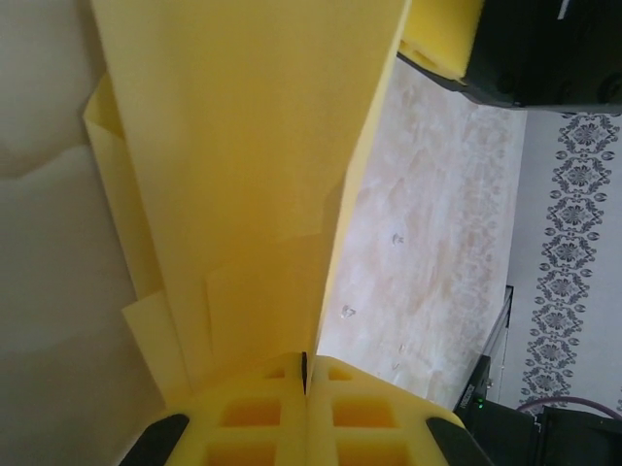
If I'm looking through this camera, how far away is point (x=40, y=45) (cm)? I'd estimate 6.0 cm.
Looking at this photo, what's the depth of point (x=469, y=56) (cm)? Close to 10.9 cm.
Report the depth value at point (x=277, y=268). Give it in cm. Close to 9.9 cm.
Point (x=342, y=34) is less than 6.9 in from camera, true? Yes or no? yes
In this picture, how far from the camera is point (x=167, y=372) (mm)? It's 88 mm away.
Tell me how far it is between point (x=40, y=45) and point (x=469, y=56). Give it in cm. Close to 10.5 cm.
